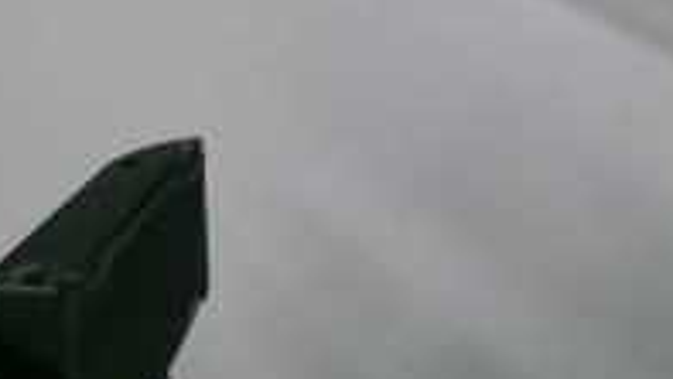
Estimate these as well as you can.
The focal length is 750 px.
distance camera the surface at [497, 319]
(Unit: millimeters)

144

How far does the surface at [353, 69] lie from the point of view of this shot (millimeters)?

188

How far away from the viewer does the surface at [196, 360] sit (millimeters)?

150

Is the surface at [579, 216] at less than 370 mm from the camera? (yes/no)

Yes.

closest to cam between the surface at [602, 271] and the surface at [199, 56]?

surface at [602, 271]

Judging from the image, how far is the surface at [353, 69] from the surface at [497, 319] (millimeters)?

76

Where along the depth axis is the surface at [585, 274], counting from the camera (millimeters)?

146

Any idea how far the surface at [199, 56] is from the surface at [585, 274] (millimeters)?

114

